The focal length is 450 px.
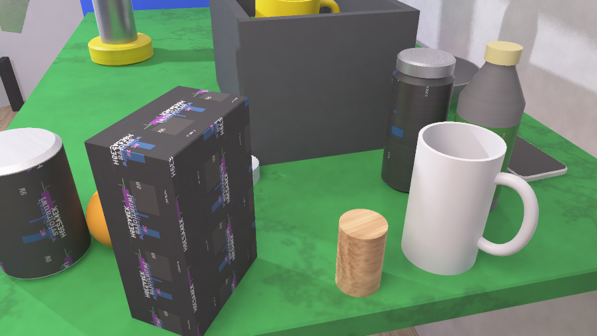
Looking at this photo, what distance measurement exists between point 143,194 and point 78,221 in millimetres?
156

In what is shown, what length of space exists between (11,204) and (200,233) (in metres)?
0.16

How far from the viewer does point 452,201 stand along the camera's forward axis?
35.3 centimetres

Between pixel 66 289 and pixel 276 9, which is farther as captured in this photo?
pixel 276 9

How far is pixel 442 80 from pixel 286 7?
20.8cm

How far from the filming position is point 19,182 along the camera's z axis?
1.102 feet

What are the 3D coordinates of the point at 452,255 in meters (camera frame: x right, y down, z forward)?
(0.128, 0.073, 0.380)

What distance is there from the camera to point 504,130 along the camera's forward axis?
16.36 inches

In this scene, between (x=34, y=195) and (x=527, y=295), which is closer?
(x=34, y=195)

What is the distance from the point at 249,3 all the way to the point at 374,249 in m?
0.52

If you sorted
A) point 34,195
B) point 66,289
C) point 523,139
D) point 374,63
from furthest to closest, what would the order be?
point 523,139, point 374,63, point 66,289, point 34,195

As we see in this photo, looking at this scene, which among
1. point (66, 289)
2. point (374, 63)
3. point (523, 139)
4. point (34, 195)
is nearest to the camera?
point (34, 195)

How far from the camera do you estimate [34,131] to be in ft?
1.24

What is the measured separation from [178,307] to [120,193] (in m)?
0.09

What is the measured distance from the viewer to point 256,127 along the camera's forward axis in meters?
0.52

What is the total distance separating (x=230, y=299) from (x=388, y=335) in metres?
1.10

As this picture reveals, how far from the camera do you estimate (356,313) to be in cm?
35.7

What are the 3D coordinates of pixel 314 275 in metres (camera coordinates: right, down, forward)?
(0.014, 0.092, 0.391)

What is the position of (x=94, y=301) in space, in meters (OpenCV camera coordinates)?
(-0.164, 0.107, 0.365)

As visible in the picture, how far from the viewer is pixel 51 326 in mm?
344

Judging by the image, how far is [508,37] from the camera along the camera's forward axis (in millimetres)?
819

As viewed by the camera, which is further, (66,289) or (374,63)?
(374,63)

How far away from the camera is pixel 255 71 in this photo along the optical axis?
48.3cm
